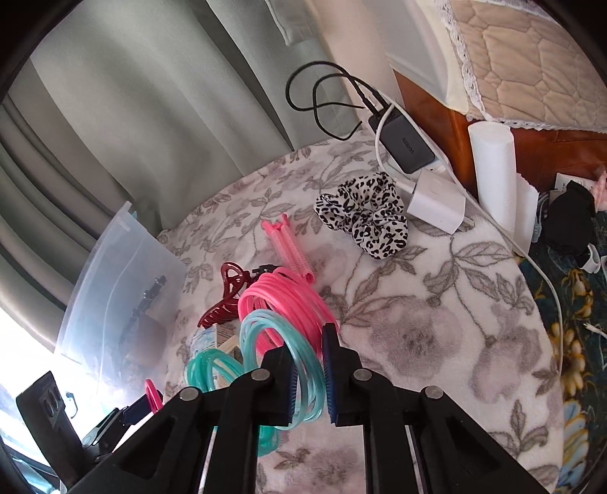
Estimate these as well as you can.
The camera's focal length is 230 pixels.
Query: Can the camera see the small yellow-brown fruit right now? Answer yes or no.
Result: no
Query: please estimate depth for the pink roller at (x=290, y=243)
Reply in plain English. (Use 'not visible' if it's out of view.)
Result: I'd estimate 10.0 inches.
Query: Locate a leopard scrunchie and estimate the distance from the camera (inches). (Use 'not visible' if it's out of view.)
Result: (x=364, y=215), 8.6 inches
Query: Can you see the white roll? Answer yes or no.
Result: yes
